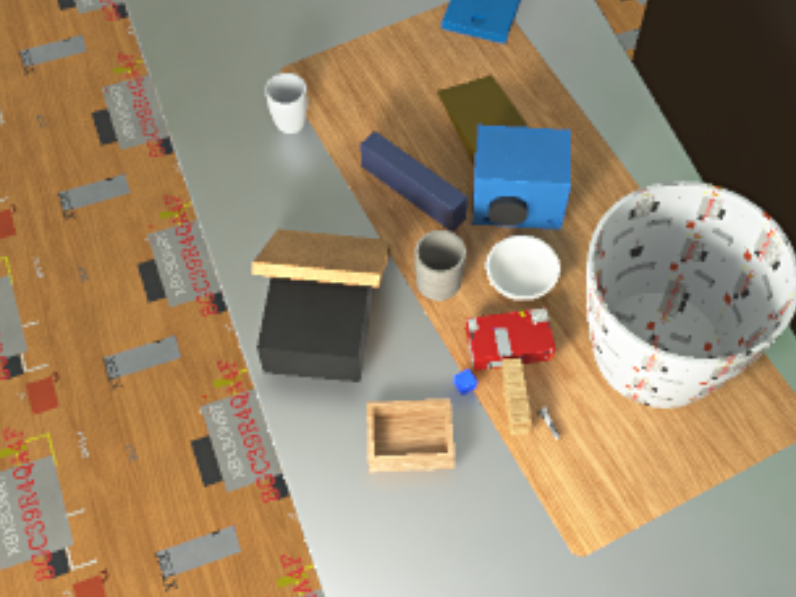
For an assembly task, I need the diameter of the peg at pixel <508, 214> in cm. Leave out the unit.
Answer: 4
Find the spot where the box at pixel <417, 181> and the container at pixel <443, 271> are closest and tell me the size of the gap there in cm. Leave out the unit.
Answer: 4
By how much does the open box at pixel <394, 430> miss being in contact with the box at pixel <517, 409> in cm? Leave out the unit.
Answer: 6
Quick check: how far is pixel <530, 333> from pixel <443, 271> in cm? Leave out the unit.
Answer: 11
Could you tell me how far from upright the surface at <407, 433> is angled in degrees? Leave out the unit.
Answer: 90
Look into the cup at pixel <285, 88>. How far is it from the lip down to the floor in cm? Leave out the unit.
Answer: 6
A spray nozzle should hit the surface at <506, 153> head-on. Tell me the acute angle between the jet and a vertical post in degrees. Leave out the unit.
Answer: 0
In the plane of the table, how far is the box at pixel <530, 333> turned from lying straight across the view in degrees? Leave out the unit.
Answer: 8
